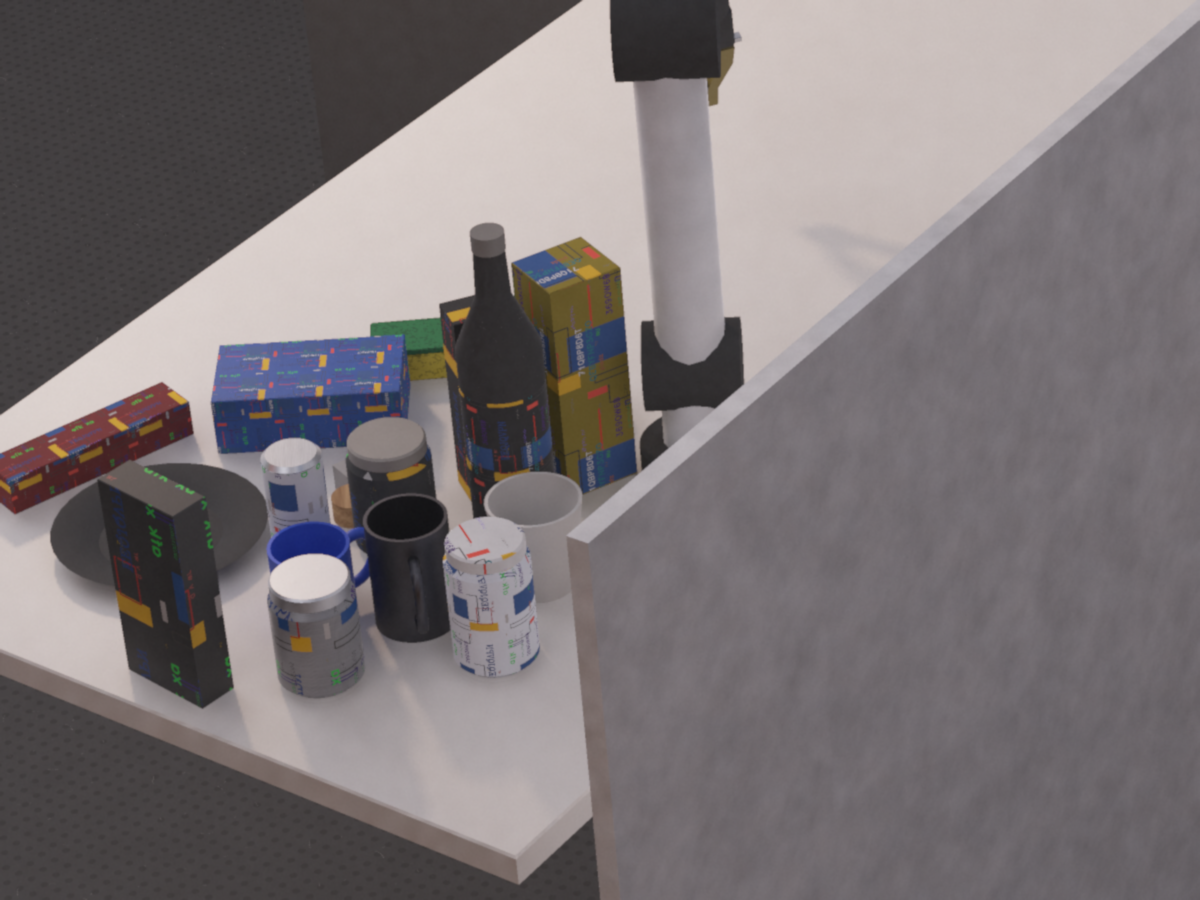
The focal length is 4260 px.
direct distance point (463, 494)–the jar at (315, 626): 1.1 ft
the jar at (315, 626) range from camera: 11.6 ft
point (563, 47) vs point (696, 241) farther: Point (563, 47)
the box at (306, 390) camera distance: 12.8 ft
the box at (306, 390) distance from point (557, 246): 1.0 ft
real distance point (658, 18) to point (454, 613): 1.7 ft
